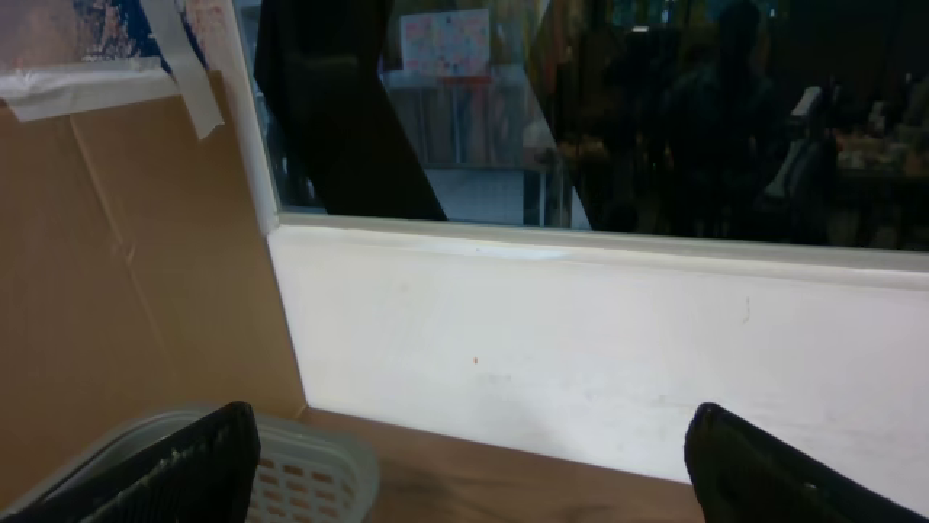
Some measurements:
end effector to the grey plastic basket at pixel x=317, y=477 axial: 0.256 m.
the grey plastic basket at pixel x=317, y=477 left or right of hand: Left.
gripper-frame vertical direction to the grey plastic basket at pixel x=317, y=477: Down.
